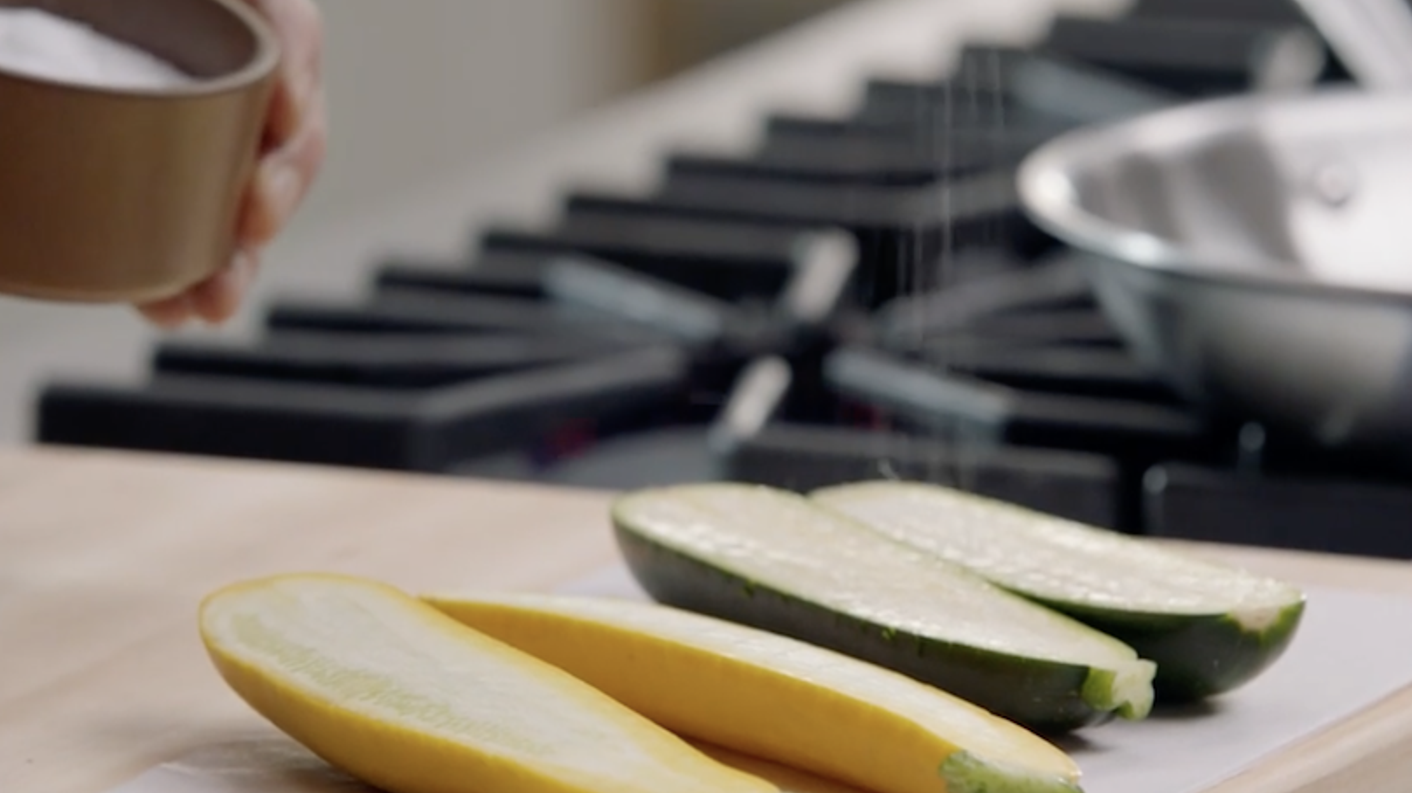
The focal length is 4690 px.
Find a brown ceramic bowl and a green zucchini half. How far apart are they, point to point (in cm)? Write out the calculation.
Brown ceramic bowl: pixel (42, 135), depth ≈ 110.1 cm
Green zucchini half: pixel (876, 601), depth ≈ 102.3 cm
Offset in the image plane ≈ 22.0 cm
Depth offset = 110.1 - 102.3 = 7.8 cm
Straight-line distance = sqrt(offset in the image plane^2 + depth offset^2) = sqrt(22.0^2 + 7.8^2) = 23.3 cm
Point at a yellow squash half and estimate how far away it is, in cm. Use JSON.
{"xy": [789, 703], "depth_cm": 97.7}
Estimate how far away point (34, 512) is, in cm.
124.5
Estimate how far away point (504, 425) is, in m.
1.342
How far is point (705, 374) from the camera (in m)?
1.413
